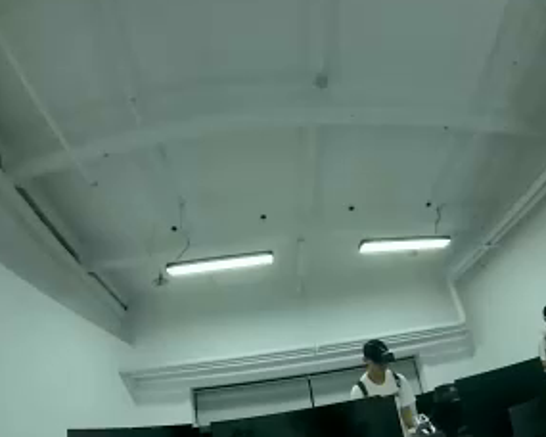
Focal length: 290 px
pixel (127,326) rearward offset from pixel (131,115): 1.74 m.
pixel (219,165) distance from viewpoint: 3.01 m.
nearest to cam (pixel (92,434)|pixel (35,409)): Pixel (92,434).
line length pixel (219,165) to pixel (127,326): 3.08 m.
pixel (451,257) depth estimate: 4.33 m.
pixel (531,349) distance to camera: 2.65 m.
